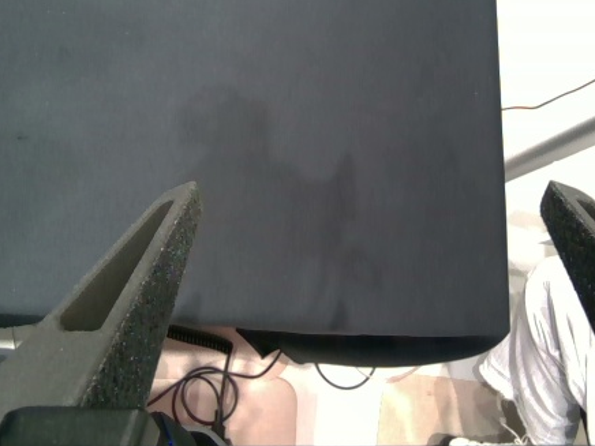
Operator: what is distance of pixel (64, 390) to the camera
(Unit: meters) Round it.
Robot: About 0.07 m
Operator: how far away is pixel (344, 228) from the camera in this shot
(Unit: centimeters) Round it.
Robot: About 33 cm
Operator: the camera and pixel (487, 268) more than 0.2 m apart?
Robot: Yep
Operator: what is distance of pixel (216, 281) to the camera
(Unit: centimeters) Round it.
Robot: About 30 cm
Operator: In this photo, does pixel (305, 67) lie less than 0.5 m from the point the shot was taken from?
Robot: Yep
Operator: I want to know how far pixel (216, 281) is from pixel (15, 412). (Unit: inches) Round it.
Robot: About 9 in
